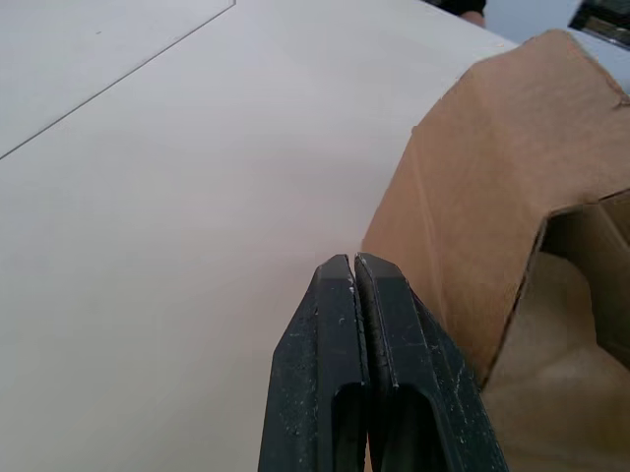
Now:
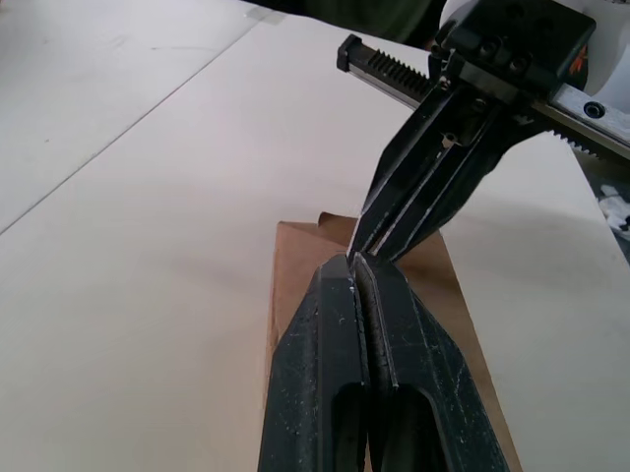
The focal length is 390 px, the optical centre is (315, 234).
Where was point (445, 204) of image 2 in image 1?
moved
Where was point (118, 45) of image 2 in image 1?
out of view
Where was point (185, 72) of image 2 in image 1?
out of view
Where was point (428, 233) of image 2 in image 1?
moved
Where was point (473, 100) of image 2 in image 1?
out of view
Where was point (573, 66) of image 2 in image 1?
out of view
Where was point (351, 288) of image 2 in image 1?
on the gripper
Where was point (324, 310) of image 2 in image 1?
on the gripper
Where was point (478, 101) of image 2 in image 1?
out of view
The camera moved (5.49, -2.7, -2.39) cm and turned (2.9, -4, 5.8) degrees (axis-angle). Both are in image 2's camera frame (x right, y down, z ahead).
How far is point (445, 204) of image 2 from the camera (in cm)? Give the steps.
Same point in image 1: it moved, so can't triangulate
Depth by eye ≈ 11.5 cm
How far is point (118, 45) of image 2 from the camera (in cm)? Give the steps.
Same point in image 1: out of view, so can't triangulate
Depth by eye ≈ 38.7 cm
